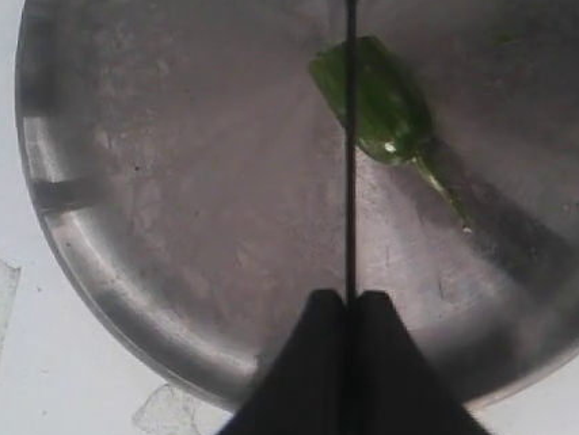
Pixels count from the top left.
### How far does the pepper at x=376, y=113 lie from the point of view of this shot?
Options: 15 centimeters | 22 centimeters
22 centimeters

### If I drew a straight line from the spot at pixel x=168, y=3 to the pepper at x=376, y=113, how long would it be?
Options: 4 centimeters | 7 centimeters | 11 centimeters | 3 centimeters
11 centimeters

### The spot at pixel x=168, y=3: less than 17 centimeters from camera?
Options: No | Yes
No

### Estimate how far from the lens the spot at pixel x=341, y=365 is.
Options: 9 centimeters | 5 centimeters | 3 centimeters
9 centimeters

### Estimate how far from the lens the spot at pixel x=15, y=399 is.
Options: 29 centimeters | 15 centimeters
29 centimeters

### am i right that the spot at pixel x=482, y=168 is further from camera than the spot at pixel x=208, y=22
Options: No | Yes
No

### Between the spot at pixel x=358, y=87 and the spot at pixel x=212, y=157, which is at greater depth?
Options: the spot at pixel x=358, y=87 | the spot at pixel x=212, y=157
the spot at pixel x=212, y=157

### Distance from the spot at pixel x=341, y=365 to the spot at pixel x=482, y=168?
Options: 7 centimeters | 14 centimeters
14 centimeters

